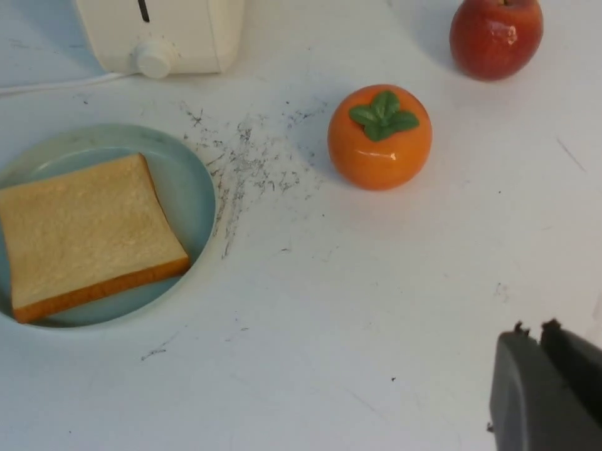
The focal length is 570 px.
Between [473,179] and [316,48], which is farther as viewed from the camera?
[316,48]

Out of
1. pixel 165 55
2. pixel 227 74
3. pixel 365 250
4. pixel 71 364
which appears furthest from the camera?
pixel 227 74

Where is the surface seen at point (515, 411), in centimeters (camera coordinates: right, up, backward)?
(3.2, -2.8, -8.5)

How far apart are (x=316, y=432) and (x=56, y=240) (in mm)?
231

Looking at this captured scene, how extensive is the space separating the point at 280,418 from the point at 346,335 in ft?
0.243

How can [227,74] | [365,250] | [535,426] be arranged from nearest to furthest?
[535,426], [365,250], [227,74]

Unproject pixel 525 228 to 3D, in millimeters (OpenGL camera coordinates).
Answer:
(179, -2, -452)

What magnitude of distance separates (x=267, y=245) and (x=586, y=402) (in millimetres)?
370

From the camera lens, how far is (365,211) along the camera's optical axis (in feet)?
1.527

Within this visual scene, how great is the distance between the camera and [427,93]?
54.3 centimetres

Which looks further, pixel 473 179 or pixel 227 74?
pixel 227 74

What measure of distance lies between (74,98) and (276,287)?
11.21 inches

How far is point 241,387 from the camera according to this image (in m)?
0.386

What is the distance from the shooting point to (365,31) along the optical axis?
596 mm

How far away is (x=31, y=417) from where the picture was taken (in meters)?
0.380

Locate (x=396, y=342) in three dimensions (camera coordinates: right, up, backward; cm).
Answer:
(6.8, -8.3, -40.0)

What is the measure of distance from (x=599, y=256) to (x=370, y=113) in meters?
0.208

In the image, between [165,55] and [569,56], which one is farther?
[569,56]

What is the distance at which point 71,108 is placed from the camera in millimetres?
541

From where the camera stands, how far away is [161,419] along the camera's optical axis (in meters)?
0.375

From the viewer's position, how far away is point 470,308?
0.413 metres

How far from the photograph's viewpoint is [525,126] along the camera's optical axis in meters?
0.514

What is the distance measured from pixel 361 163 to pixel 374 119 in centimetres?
3.8
